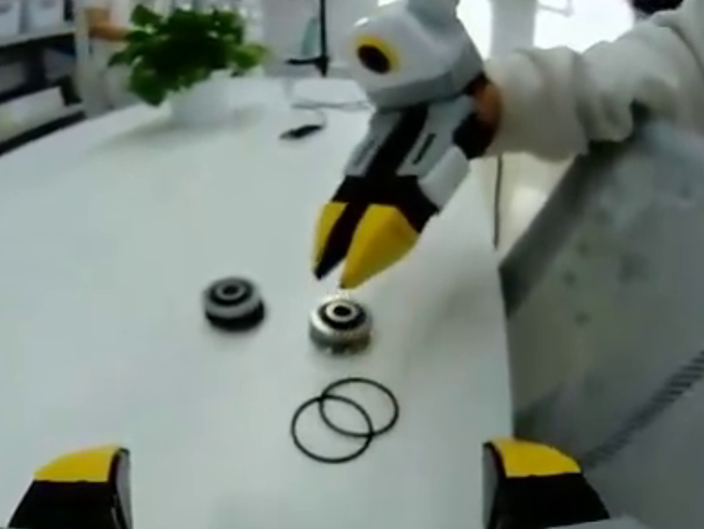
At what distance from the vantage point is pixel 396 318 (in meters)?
0.276

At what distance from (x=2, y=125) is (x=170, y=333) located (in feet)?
8.133

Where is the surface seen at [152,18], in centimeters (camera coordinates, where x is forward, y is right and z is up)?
(65.9, -42.7, 56.4)

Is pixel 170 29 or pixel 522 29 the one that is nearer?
pixel 170 29

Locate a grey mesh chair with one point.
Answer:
(690, 372)

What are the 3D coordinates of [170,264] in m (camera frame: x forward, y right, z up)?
(0.313, -0.158, 0.001)

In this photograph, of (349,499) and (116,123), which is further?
(116,123)

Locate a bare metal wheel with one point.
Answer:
[342,322]

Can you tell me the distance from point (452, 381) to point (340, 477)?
0.095 m

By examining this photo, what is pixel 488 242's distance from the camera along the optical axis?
1.272 ft

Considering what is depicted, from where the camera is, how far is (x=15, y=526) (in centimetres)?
4.3

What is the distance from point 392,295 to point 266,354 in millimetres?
112

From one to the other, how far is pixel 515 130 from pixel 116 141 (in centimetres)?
80.5

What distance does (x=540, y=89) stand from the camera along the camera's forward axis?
240 millimetres

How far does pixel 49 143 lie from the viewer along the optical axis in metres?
0.772

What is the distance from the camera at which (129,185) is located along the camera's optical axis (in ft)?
1.578

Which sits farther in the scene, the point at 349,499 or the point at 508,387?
the point at 508,387

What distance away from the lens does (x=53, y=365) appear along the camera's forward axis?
0.198m

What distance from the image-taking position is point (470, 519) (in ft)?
0.498
